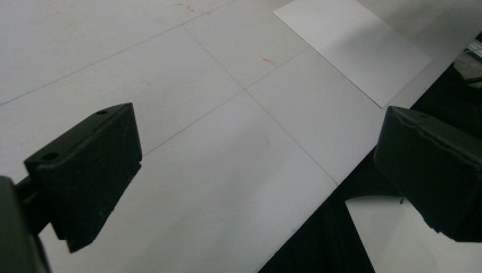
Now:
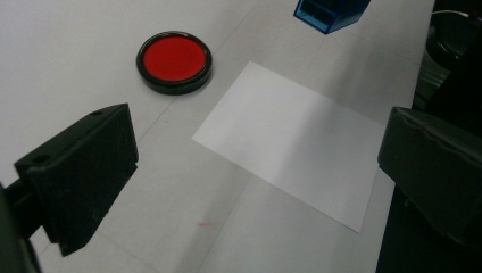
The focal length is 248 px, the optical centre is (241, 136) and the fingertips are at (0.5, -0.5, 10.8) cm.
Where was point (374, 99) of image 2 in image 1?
[425, 37]
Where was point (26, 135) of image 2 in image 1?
out of view
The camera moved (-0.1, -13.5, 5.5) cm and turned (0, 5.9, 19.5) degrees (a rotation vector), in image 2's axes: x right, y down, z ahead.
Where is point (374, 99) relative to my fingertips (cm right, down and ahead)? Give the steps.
Match in image 1: (425, 37)
Lens distortion: small
Without the rotation = (425, 37) rotated by (0, -5.9, -19.5) degrees = (349, -5)
Disparity in y = -5 - 99 = -104 px
Pixels from centre = -5 - 136 = -141 px
Depth = (focal length * move down - pixels from centre * move ahead) / disparity = (248 * (-13.5) - (-141) * 5.5) / (-104) = (-3348 - (-775.5)) / (-104) = -2572.5 / (-104) = 24.7 cm
Right of the camera ~ 13.4 cm
Down from the camera ~ -3.7 cm
Offset = (right, down, depth) - fingertips = (13.4, -3.7, 24.7) - (0.5, -0.5, 10.8) = (12.9, -3.2, 13.9) cm
Between the fingers? no
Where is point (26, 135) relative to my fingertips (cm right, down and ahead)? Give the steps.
Match in image 1: out of view, so can't triangulate
Depth ~ 19.3 cm
Right of the camera ~ -16.9 cm
Down from the camera ~ -0.1 cm
Offset = (right, down, depth) - fingertips = (-16.9, -0.1, 19.3) - (0.5, -0.5, 10.8) = (-17.4, 0.4, 8.5) cm
Between the fingers? no
